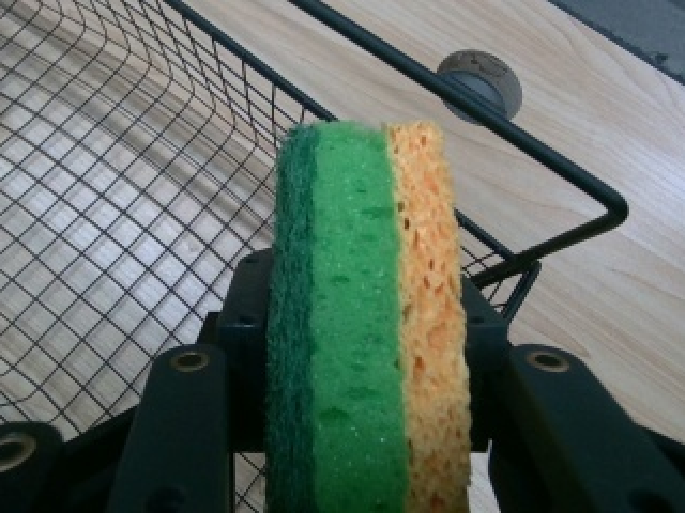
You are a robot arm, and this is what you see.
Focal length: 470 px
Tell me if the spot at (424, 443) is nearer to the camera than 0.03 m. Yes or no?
No.
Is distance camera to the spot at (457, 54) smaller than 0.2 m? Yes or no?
No.
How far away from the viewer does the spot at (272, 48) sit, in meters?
0.242
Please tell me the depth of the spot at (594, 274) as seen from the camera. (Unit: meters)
0.237
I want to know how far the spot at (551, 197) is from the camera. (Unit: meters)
0.246
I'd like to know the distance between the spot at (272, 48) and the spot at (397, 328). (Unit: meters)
0.219
